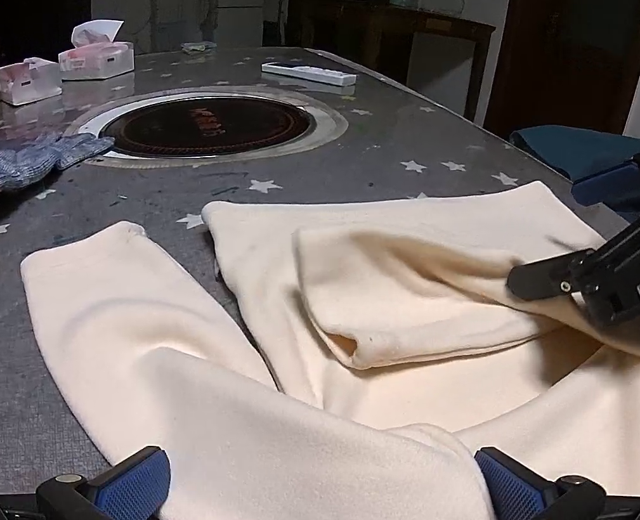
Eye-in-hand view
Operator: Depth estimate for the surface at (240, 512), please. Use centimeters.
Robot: I'd estimate 12.4 cm.
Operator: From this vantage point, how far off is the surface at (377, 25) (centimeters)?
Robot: Roughly 206.7 cm from the viewpoint.
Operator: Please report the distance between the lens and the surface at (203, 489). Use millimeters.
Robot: The surface at (203, 489) sits about 130 mm away.
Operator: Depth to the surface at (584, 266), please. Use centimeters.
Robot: It's roughly 17.9 cm from the lens.
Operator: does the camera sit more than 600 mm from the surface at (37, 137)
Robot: no
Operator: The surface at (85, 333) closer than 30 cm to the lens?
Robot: yes
